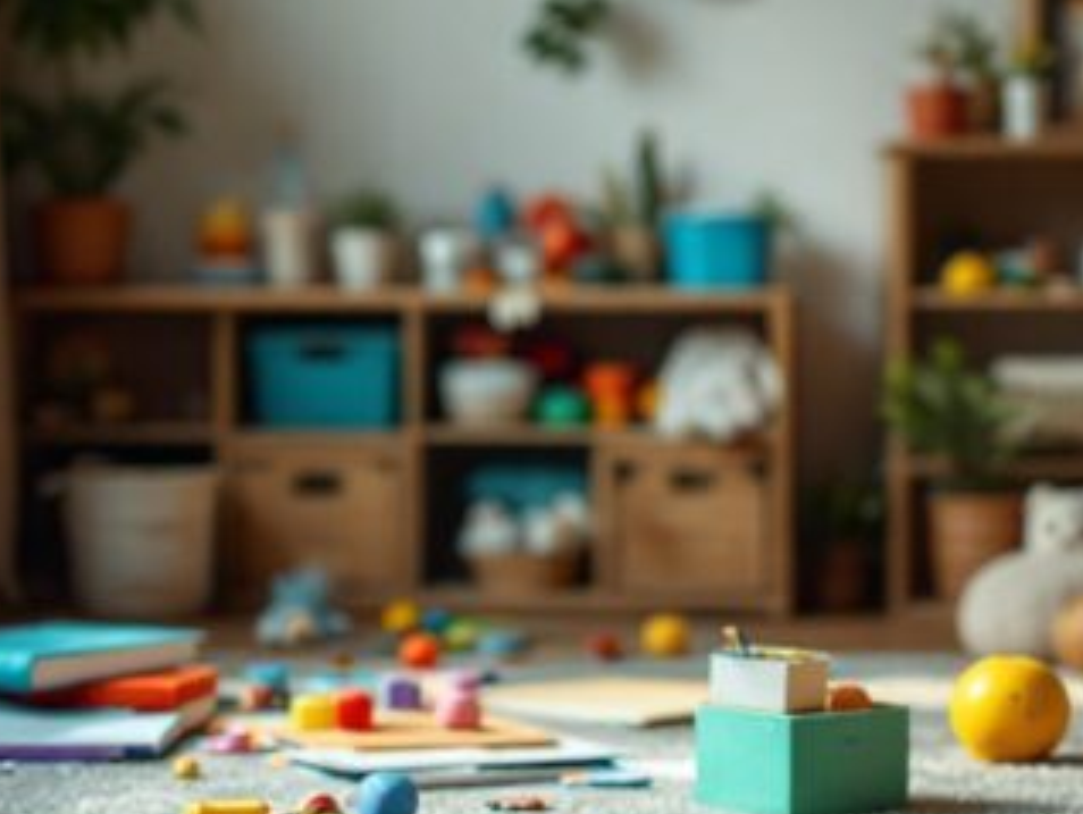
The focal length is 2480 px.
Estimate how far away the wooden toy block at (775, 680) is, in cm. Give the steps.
Opposite edges: (707, 680), (829, 680)
True size ≈ 14.0 cm
Size in pixels = 829 - 707 = 122 px
Distance from the camera = focal length · true size / size in pixels = 2480 · 14.0 / 122 = 284.6 cm
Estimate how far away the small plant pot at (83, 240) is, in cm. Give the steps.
Opposite edges: (36, 240), (129, 240)
True size ≈ 19.5 cm
Size in pixels = 129 - 36 = 93 px
Distance from the camera = focal length · true size / size in pixels = 2480 · 19.5 / 93 = 520.0 cm
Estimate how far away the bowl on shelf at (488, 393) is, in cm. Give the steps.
Opposite edges: (438, 384), (538, 384)
True size ≈ 20.5 cm
Size in pixels = 538 - 438 = 100 px
Distance from the camera = focal length · true size / size in pixels = 2480 · 20.5 / 100 = 508.4 cm
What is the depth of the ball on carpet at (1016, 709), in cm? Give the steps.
Opposite edges: (945, 709), (1072, 709)
True size ≈ 16.1 cm
Size in pixels = 1072 - 945 = 127 px
Distance from the camera = focal length · true size / size in pixels = 2480 · 16.1 / 127 = 314.4 cm
